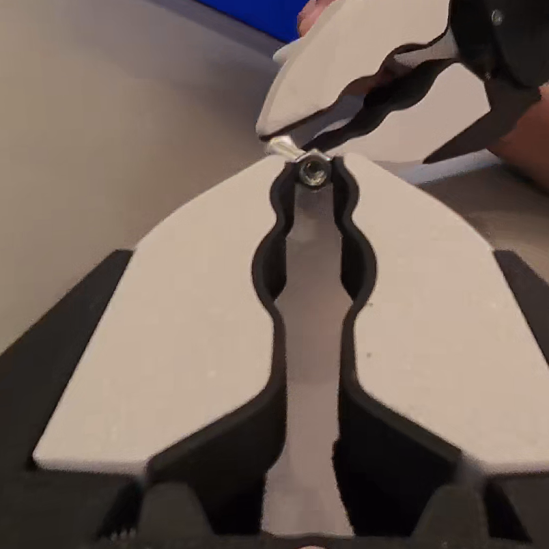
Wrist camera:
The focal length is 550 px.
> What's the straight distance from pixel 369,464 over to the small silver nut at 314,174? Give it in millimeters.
77
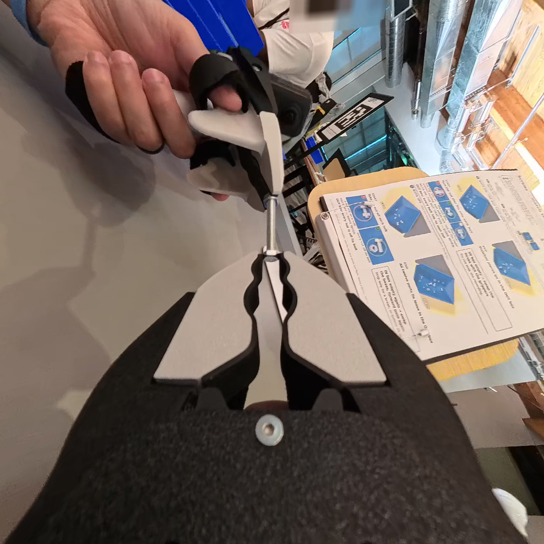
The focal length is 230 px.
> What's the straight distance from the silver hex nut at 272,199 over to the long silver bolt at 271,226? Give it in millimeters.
21
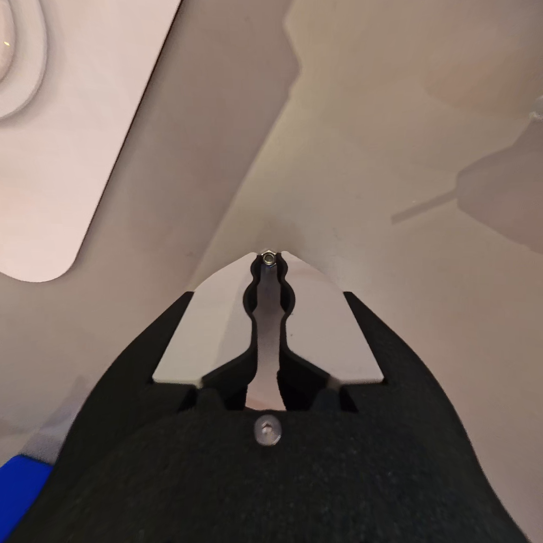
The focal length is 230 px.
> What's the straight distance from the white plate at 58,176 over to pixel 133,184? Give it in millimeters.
39
